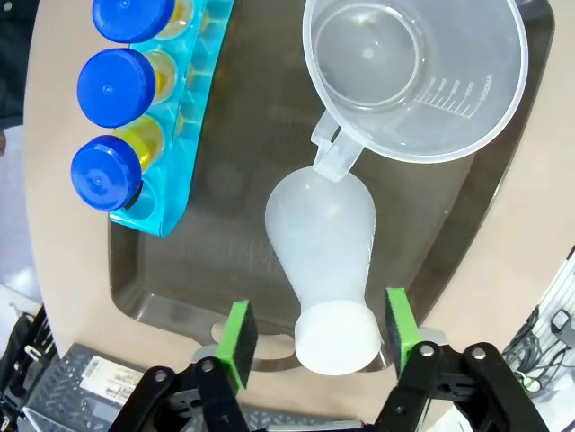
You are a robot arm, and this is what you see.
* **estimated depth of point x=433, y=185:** 9.6 inches
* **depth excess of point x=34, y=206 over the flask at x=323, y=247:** 3.7 inches
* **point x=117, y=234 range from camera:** 9.6 inches
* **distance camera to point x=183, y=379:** 3.8 inches
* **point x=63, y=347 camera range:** 14.3 inches
